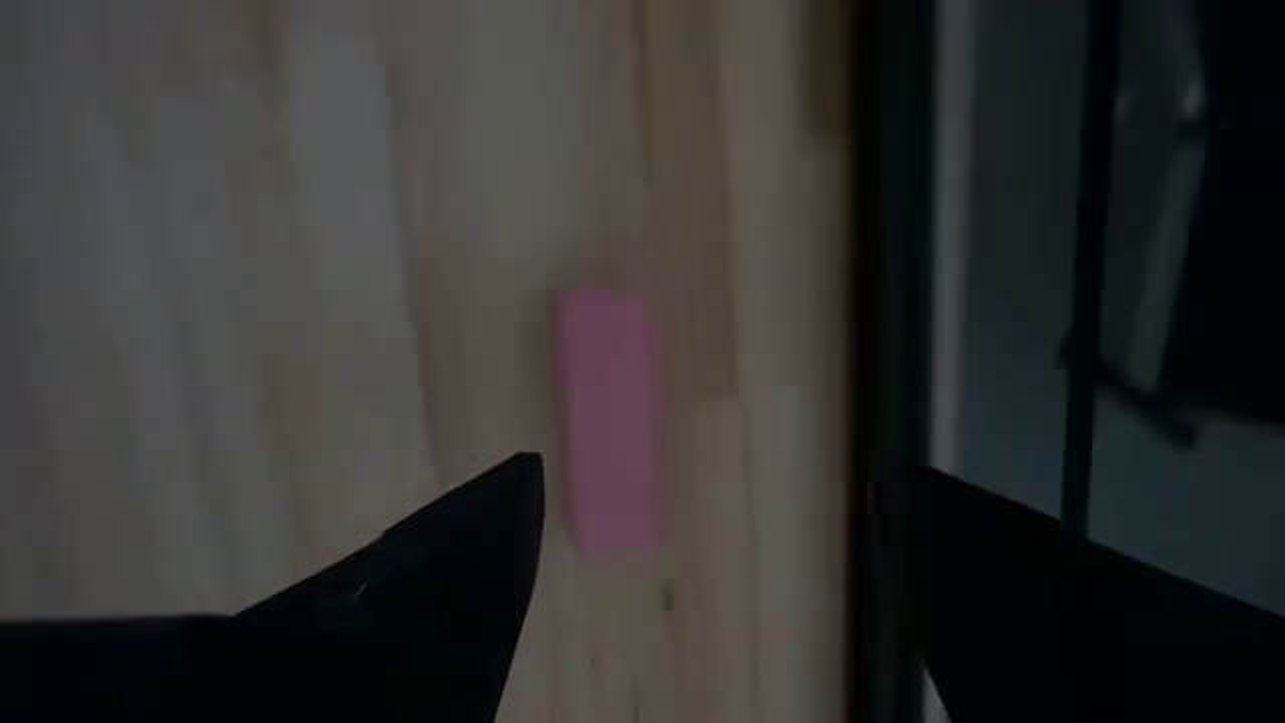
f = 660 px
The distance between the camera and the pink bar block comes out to 0.173 m.
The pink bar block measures 0.025 m across.
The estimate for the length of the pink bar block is 0.072 m.
